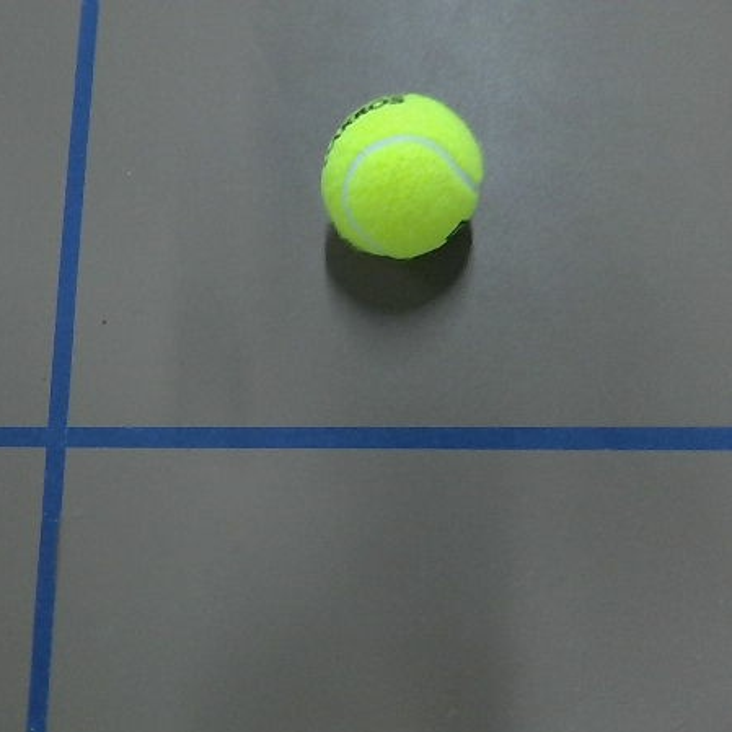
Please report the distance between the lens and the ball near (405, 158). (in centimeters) 29.5 centimeters from the camera.
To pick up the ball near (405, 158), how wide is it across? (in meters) Around 0.065 meters across.
